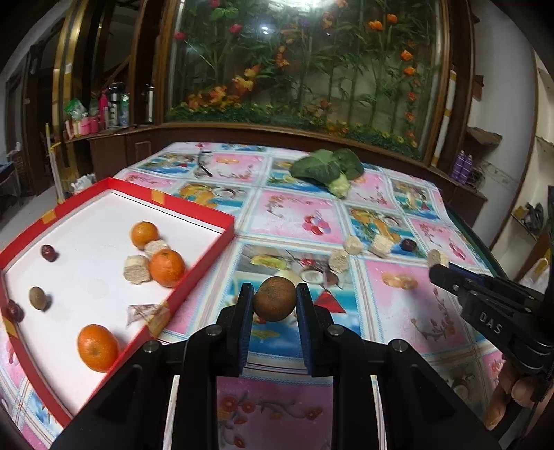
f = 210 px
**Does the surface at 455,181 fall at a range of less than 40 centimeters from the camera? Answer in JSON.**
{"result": false}

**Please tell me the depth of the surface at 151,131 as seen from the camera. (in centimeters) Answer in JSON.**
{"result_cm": 107.9}

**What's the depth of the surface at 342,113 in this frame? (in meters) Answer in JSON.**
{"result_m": 1.068}

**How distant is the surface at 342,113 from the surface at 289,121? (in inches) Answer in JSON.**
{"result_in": 12.5}

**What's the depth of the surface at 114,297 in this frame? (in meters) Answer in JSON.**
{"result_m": 0.142}

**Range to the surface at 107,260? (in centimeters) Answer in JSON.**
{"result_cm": 17.1}

